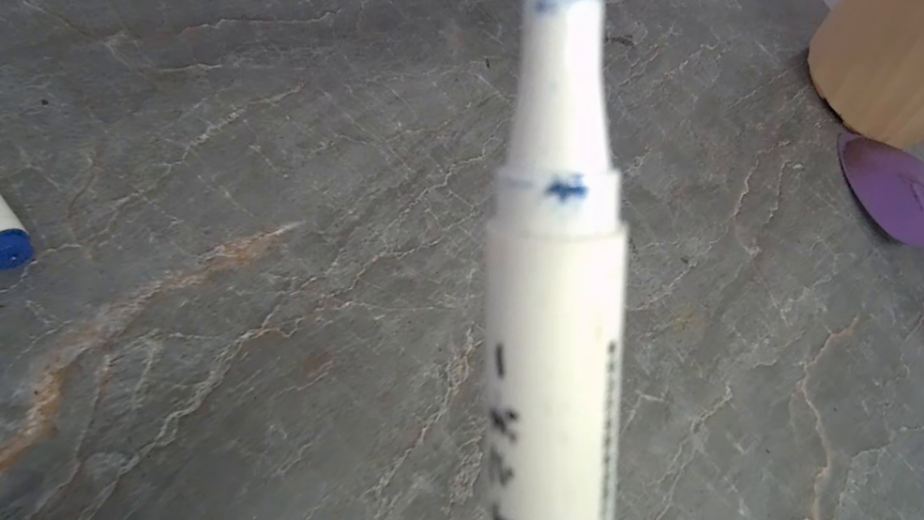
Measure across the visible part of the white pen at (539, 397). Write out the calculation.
Actual size ~ 1.2 cm
Edge pixels: (486, 396), (619, 399)
Apparent size = sqrt((619 - 486)**2 + (399 - 396)**2) = 133 px
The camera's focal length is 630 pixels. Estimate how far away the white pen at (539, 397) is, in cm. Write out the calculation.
Distance from the camera = focal length * actual size / apparent size = 630 * 1.2 / 133 = 5.7 cm
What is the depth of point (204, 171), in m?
0.25
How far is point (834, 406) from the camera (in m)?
0.33
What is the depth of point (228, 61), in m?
0.27
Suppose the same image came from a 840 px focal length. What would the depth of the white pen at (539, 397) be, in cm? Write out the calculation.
Distance from the camera = focal length * actual size / apparent size = 840 * 1.2 / 133 = 7.6 cm
